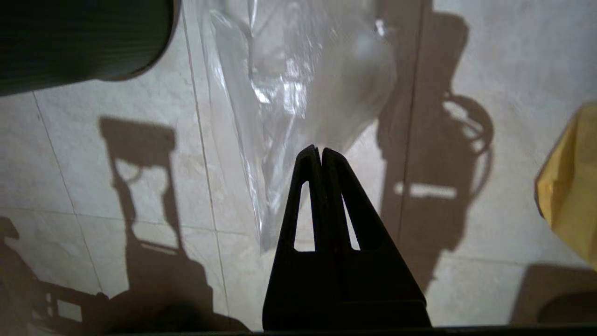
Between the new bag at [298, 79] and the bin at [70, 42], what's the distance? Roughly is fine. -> 24 centimetres
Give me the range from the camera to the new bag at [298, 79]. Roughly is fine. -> 39 centimetres
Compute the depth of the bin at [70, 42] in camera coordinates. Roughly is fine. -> 28 centimetres
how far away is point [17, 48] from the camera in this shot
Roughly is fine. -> 24 centimetres
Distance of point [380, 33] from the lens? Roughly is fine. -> 36 centimetres
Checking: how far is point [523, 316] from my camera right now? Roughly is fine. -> 46 centimetres
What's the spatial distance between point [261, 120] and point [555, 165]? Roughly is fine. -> 37 centimetres
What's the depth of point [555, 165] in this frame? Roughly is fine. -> 35 centimetres
